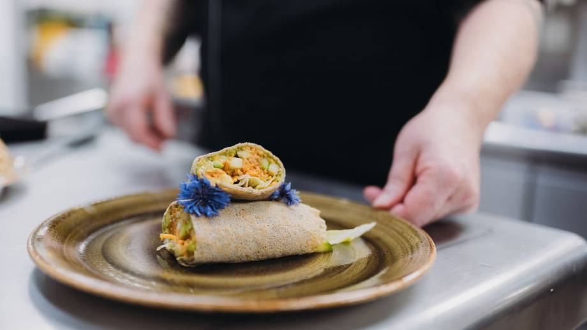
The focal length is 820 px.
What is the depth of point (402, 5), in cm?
86.7
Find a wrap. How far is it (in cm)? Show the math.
Position in the image: (244, 233)
Edge pixels: (161, 237), (325, 228)
Size in pixels = √((325 - 161)² + (237 - 228)²) = 164 px
Real size ≈ 11.4 cm
Depth = focal length · real size / size in pixels = 820 · 11.4 / 164 = 57.0 cm
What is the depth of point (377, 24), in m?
0.885
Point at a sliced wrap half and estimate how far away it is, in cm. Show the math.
Position in the image: (242, 171)
Edge pixels: (192, 164), (284, 177)
Size in pixels = √((284 - 192)² + (177 - 164)²) = 93 px
Real size ≈ 6.8 cm
Depth = focal length · real size / size in pixels = 820 · 6.8 / 93 = 60.0 cm
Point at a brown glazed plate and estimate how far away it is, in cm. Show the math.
Position in the image: (254, 285)
Edge pixels: (30, 253), (429, 266)
Size in pixels = √((429 - 30)² + (266 - 253)²) = 399 px
Real size ≈ 25.5 cm
Depth = focal length · real size / size in pixels = 820 · 25.5 / 399 = 52.4 cm
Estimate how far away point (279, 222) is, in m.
0.584
